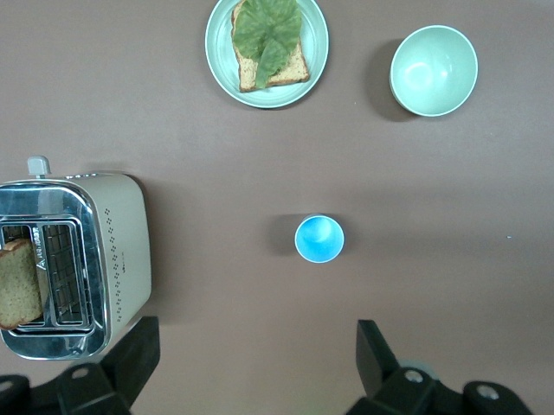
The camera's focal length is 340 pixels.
[request] What's the distance to the bright-blue cup at pixel (320, 237) from the camera position?
1) 377 millimetres 2) 602 millimetres 3) 1531 millimetres 4) 960 millimetres
[reply] 2)
[request] Can the hand, opened 200 millimetres, get around the bright-blue cup at pixel (320, 237)?
1) No 2) Yes
[reply] 2)
